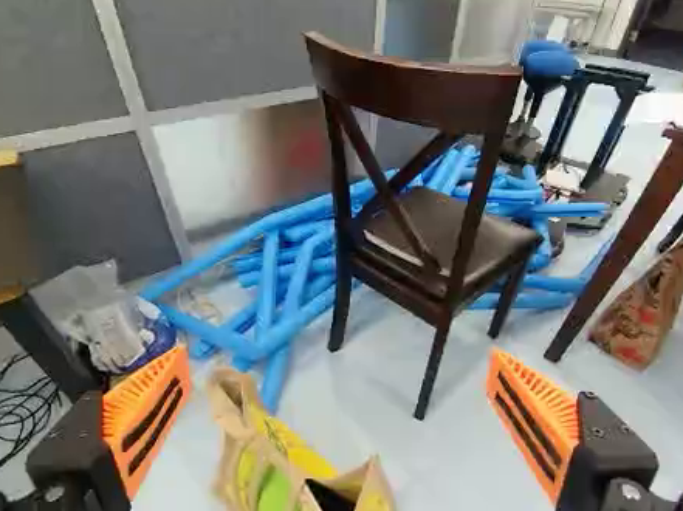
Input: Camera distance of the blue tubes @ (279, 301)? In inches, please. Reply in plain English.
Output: From where the picture was taken, the blue tubes @ (279, 301) is about 52.0 inches away.
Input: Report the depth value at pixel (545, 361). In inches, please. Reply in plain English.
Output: The camera is separated from pixel (545, 361) by 48.1 inches.
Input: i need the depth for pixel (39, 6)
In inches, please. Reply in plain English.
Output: The distance from the camera to pixel (39, 6) is 34.0 inches.
